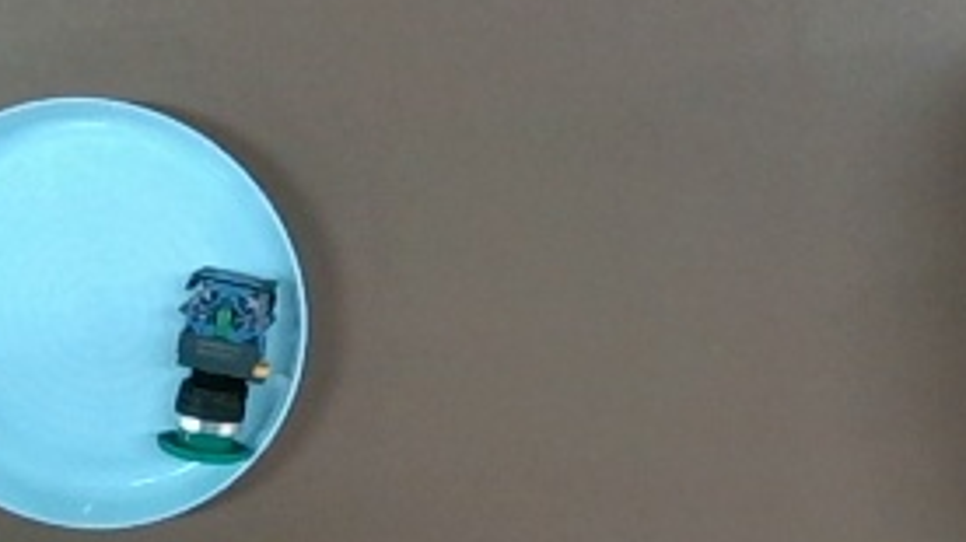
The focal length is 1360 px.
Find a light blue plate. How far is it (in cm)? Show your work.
Location: (40, 246)
Edge pixels: (85, 99), (85, 526)
Size in pixels = 526 - 99 = 427 px
Real size ≈ 18.3 cm
Depth = focal length · real size / size in pixels = 1360 · 18.3 / 427 = 58.3 cm
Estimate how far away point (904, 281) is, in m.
0.584
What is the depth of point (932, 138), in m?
0.575
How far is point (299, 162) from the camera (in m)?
0.576
